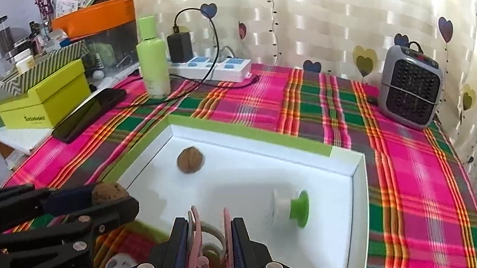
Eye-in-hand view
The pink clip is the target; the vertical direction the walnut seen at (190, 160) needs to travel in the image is down.
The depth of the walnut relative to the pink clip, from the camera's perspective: farther.
